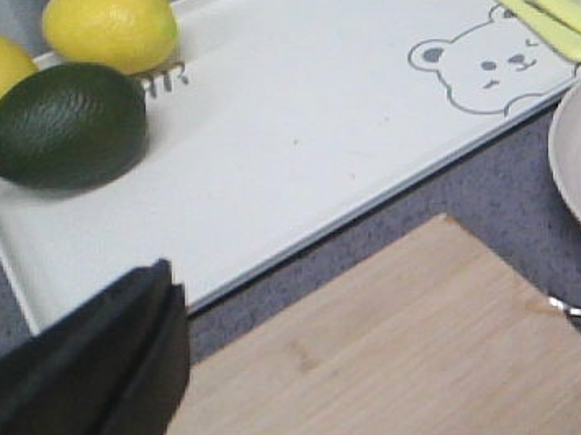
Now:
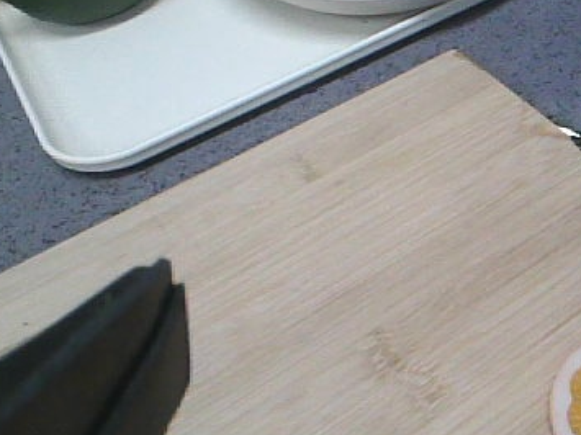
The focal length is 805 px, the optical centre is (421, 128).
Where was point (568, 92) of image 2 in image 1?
[559, 252]
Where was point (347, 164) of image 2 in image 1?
[343, 350]
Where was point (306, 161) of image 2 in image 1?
[302, 347]
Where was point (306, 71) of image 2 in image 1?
[298, 240]
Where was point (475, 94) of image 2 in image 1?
[467, 264]
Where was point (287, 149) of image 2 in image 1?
[282, 334]
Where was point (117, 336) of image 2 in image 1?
on the gripper
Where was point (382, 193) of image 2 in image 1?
[379, 384]
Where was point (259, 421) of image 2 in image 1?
out of view
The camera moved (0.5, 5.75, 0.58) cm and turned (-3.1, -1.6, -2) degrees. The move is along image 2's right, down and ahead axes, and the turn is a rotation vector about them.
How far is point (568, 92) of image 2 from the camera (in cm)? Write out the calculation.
In image 1: (559, 252)
Lens distortion: small
With the camera's turn undone = (559, 252) rotated by (3.1, 1.6, 2) degrees = (578, 213)
Disparity in y = 213 - 92 = 121 px
Pixels from centre = 213 - 128 = 85 px
Depth = (focal length · move down - pixels from centre · move ahead) / disparity = (805 · 5.75 - 85 · 0.58) / 121 = (4628.75 - 49.3) / 121 = 4579.45 / 121 = 37.8 cm
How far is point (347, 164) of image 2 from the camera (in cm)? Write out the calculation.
In image 1: (343, 350)
Lens distortion: small
With the camera's turn undone = (343, 350) rotated by (3.1, 1.6, 2) degrees = (360, 301)
Disparity in y = 301 - 164 = 137 px
Pixels from centre = 301 - 128 = 173 px
Depth = (focal length · move down - pixels from centre · move ahead) / disparity = (805 · 5.75 - 173 · 0.58) / 137 = (4628.75 - 100.34) / 137 = 4528.41 / 137 = 33.1 cm
